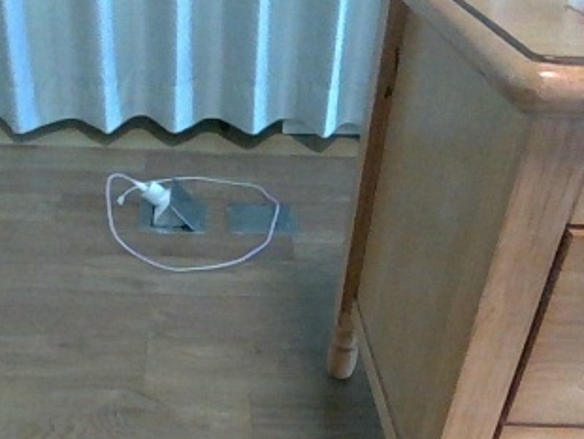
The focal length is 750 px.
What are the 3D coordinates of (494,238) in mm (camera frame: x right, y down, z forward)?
(116, 12, 454)

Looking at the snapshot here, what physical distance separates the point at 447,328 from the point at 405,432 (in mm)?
168

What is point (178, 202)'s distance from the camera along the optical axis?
139.3cm

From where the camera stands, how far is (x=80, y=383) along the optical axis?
2.996 feet

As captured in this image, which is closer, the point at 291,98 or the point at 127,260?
the point at 127,260

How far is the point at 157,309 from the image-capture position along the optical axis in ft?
3.540

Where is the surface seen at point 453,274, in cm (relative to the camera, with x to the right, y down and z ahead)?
(10.8, 3.9, 52.8)

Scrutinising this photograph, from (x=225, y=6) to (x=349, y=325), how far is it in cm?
84.3

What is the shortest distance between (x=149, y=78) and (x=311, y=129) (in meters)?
0.363

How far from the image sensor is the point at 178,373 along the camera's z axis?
0.950 m

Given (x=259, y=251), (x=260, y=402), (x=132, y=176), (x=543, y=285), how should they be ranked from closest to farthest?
1. (x=543, y=285)
2. (x=260, y=402)
3. (x=259, y=251)
4. (x=132, y=176)

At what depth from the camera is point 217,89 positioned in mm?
1633

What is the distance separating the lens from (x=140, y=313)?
1.064m

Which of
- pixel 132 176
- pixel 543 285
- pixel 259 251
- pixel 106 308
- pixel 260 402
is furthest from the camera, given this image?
pixel 132 176

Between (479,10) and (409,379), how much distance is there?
11.72 inches

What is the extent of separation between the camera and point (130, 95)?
159.6cm

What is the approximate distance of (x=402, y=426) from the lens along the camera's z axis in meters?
0.667

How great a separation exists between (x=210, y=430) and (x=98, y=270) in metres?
0.398

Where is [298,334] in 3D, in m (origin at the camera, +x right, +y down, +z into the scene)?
(0.008, 0.163, 1.061)

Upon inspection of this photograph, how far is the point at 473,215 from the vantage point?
490 mm

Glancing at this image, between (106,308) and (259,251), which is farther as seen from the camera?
(259,251)

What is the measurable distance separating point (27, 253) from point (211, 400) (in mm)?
462

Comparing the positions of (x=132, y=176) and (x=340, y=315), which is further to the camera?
(x=132, y=176)
